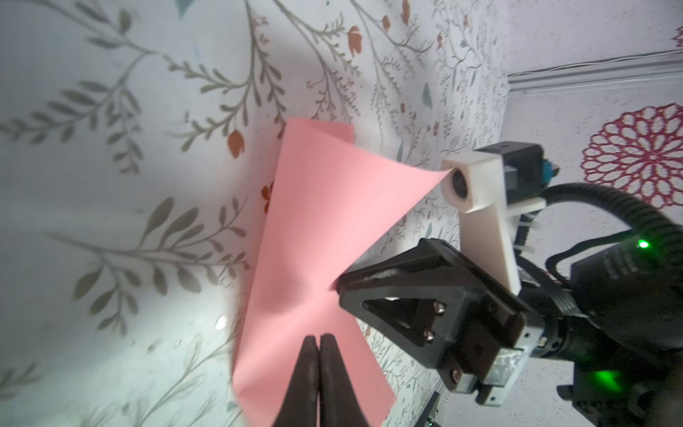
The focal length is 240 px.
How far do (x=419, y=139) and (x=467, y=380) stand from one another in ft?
0.638

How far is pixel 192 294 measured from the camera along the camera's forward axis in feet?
0.328

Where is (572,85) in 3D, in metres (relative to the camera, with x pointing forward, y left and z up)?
(0.586, -0.618, 0.288)

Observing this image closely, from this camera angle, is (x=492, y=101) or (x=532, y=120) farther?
(x=532, y=120)

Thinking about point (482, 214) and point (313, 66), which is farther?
point (482, 214)

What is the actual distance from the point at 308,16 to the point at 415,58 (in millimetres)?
131

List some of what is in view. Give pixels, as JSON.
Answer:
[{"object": "paper", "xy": [313, 228]}]

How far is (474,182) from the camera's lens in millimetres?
139

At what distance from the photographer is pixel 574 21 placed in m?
0.458

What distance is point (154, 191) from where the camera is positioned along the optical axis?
8.4 centimetres

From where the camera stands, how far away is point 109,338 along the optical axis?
8.1cm

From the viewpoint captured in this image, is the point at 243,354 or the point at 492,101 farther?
the point at 492,101

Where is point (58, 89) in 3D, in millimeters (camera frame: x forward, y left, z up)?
(64, 70, 31)

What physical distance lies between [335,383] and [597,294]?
0.623 feet

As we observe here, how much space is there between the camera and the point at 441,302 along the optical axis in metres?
0.154

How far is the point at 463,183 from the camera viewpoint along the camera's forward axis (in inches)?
5.82

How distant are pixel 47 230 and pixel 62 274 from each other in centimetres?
1.3

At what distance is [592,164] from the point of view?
0.570 meters
